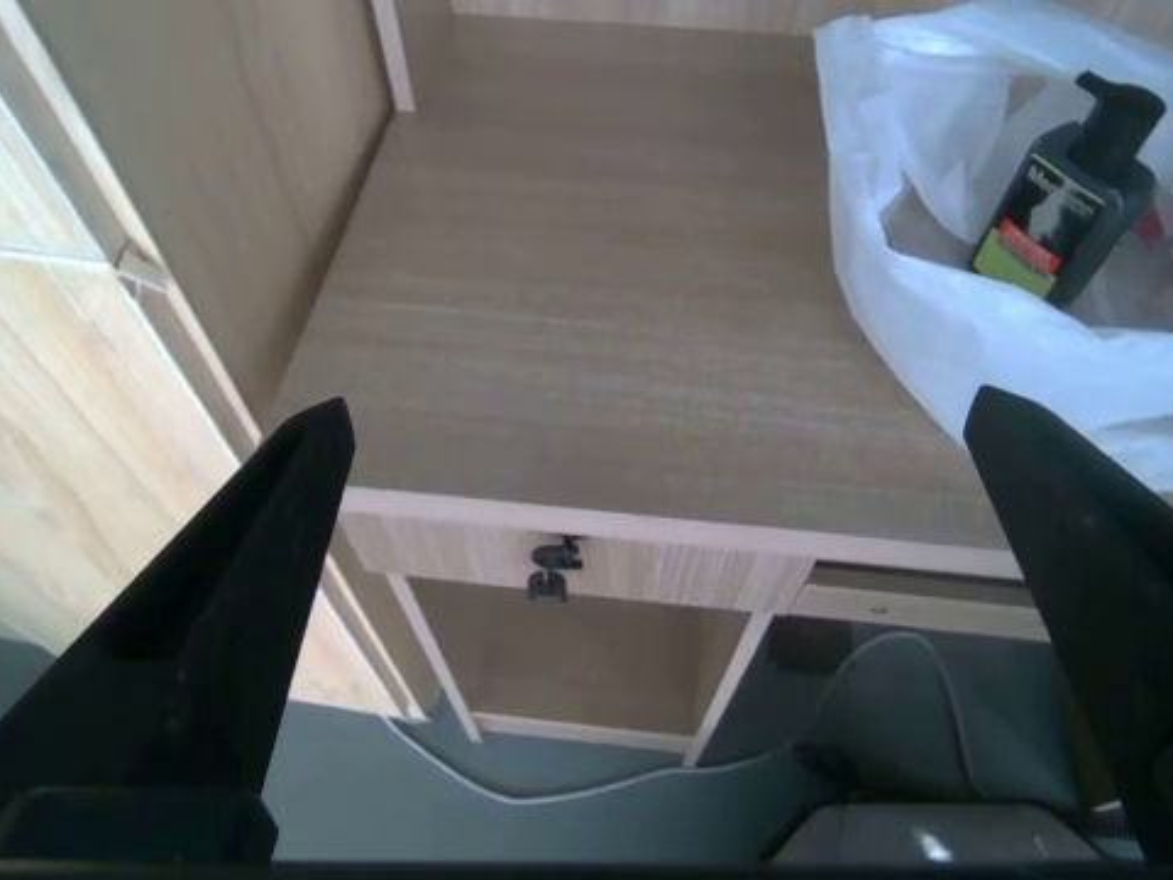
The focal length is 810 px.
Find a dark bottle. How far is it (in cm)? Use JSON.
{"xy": [1078, 196], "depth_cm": 41.7}
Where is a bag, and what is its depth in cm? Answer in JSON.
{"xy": [920, 72], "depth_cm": 44.5}
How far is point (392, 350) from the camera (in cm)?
46.5
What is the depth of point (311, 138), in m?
0.49
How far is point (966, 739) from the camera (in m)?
1.01
